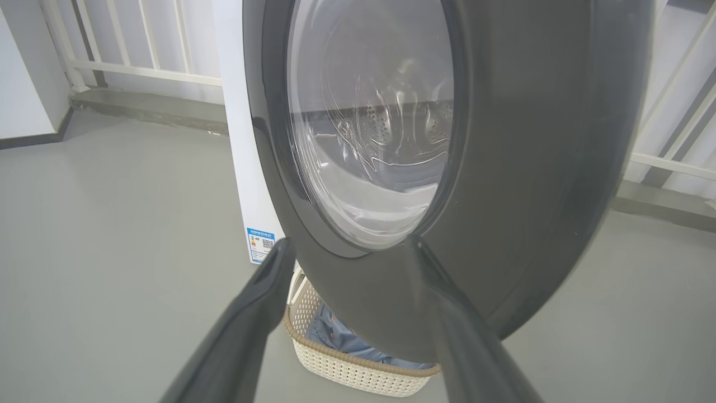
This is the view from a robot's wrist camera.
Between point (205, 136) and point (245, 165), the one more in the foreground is point (245, 165).
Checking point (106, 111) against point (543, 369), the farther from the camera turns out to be point (106, 111).
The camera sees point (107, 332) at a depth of 50.2 cm.
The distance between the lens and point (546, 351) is 57.0 cm.
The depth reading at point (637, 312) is 68.8 cm.
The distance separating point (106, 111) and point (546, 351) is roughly 195.6 cm.
